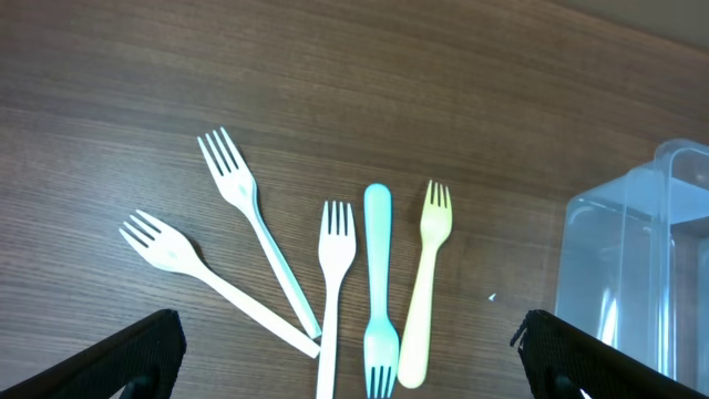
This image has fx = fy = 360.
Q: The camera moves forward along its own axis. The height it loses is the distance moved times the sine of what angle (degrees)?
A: 72 deg
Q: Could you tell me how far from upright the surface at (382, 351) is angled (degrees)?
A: 88 deg
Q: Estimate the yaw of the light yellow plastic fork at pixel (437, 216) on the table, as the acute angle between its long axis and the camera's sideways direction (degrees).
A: 79 deg
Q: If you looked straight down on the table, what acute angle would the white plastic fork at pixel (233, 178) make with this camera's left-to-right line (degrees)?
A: 61 deg
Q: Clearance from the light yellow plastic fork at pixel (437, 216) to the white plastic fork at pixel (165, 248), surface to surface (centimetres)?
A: 6 cm
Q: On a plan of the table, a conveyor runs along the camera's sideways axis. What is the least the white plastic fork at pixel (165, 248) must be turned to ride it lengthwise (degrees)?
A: 37 deg
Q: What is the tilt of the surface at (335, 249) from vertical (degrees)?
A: 79 deg
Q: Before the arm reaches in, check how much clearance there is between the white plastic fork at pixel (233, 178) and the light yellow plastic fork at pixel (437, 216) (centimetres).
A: 6 cm
